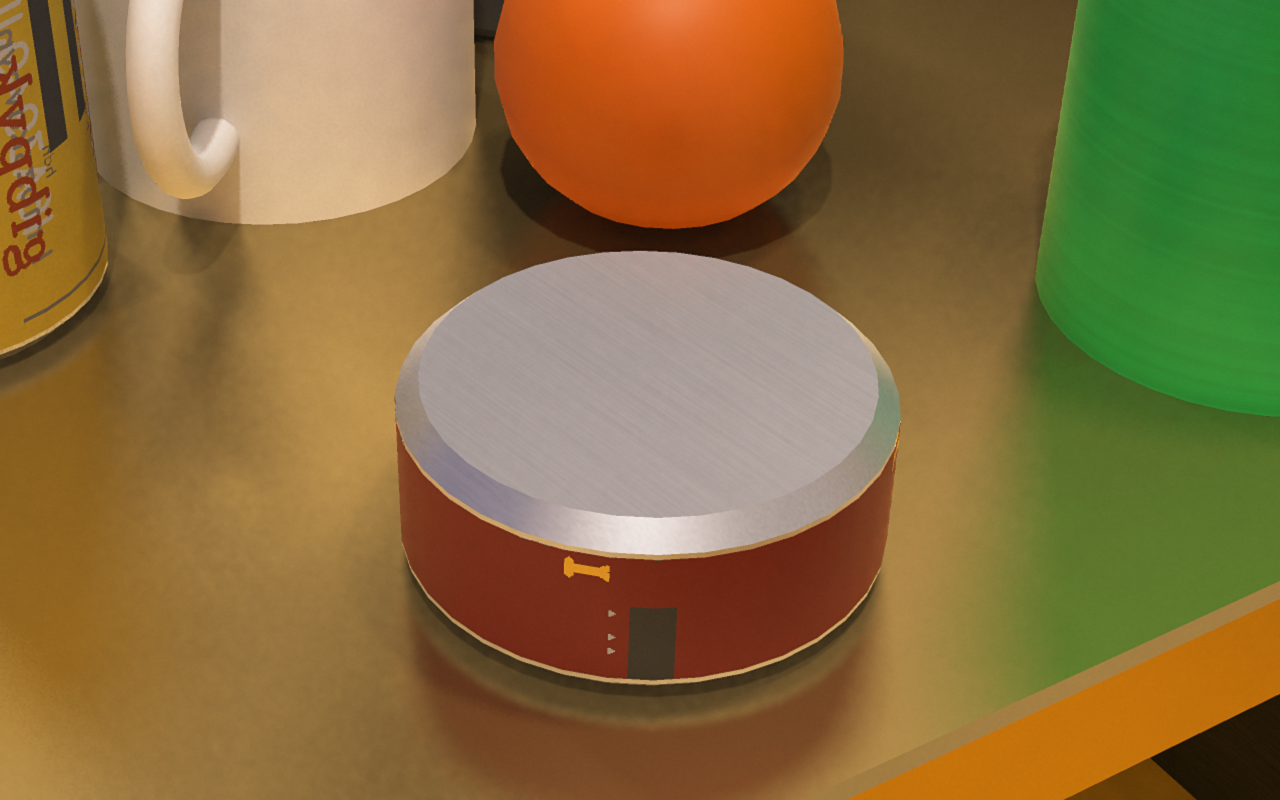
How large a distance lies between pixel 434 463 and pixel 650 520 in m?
0.038

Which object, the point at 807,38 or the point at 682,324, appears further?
the point at 807,38

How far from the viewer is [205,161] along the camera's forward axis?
1.430 feet

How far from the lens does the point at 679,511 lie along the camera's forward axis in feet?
1.099

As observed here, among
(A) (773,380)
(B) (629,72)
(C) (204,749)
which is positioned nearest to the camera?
(C) (204,749)

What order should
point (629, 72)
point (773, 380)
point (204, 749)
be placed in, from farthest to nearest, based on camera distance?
1. point (629, 72)
2. point (773, 380)
3. point (204, 749)

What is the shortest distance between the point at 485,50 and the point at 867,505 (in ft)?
0.732

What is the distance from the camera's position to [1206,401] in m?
0.421

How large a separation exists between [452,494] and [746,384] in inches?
2.13

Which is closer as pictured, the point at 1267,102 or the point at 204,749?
the point at 204,749

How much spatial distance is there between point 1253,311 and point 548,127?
0.466 ft

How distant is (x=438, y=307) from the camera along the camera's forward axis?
1.452ft

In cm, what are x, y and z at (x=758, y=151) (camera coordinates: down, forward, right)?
(-5.0, 43.7, 2.4)

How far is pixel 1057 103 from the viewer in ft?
1.708

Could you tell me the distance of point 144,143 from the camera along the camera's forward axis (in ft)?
1.363

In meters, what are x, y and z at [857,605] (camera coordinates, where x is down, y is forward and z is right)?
(0.034, 0.365, 0.036)

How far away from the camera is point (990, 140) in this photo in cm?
50.5

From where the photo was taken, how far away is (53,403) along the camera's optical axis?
412mm

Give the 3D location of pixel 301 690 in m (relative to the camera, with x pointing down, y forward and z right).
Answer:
(0.047, 0.351, -0.055)

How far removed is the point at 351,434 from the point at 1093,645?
14.1cm

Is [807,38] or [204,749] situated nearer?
[204,749]

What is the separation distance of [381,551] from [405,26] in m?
0.129

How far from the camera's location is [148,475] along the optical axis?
0.395 metres
